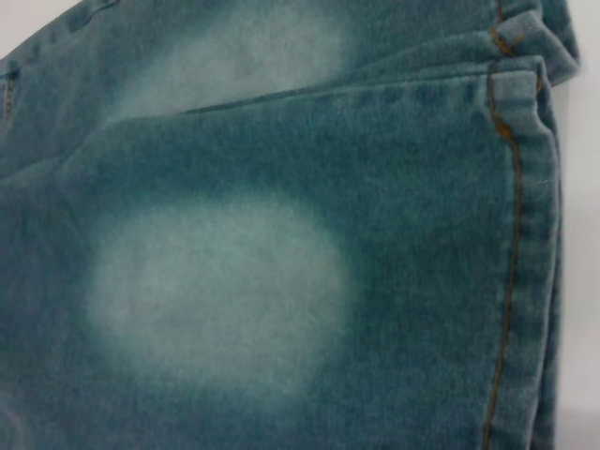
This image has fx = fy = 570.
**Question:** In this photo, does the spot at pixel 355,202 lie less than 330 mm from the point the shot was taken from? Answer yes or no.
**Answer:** Yes

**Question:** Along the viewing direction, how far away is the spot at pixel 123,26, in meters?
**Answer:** 0.380

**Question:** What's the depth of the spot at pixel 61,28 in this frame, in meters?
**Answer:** 0.428

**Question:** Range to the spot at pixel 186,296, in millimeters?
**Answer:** 296

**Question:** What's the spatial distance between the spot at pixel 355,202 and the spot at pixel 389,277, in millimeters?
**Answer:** 37

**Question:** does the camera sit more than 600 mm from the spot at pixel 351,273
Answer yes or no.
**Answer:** No

